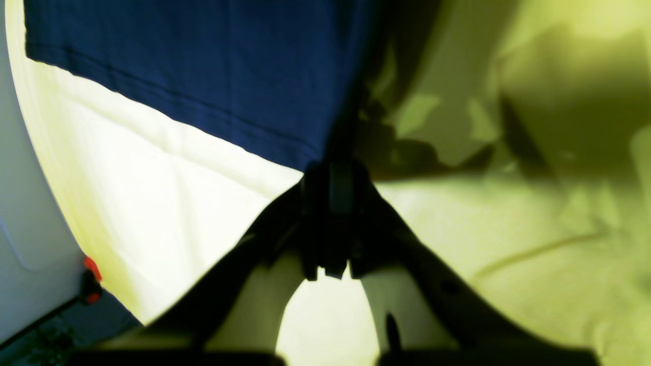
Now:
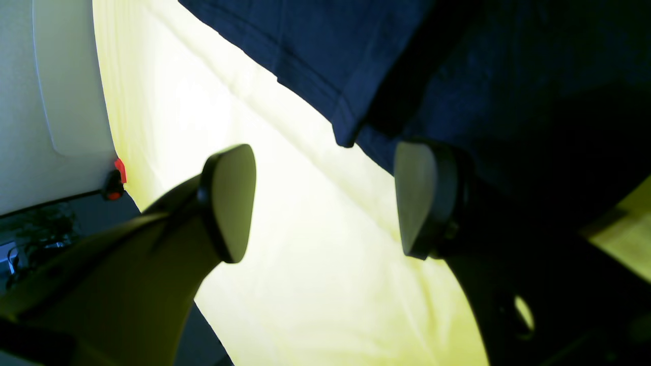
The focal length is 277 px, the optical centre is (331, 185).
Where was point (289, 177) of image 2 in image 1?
[247, 218]
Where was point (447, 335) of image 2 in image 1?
hidden
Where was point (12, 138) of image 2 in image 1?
out of view
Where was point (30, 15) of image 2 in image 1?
out of view
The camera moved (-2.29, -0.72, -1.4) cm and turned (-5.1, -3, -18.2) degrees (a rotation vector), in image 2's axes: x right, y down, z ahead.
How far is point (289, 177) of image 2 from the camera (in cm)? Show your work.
Same point in image 1: (247, 218)
Lens distortion: small
Corrected for the turn = (247, 218) rotated by (5.1, 3, 18.2) degrees = (260, 168)
Shift in x = 260 - 289 = -29 px
Pixels from centre = 260 - 331 = -71 px
Depth = (focal length × move right - pixels from centre × move ahead) / shift = (277 × (-2.29) - (-71) × (-1.4)) / (-29) = (-634.33 - 99.4) / (-29) = -733.73 / (-29) = 25.3 cm
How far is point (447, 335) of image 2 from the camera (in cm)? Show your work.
Same point in image 1: hidden, so can't triangulate
Estimated depth ≈ 19.0 cm
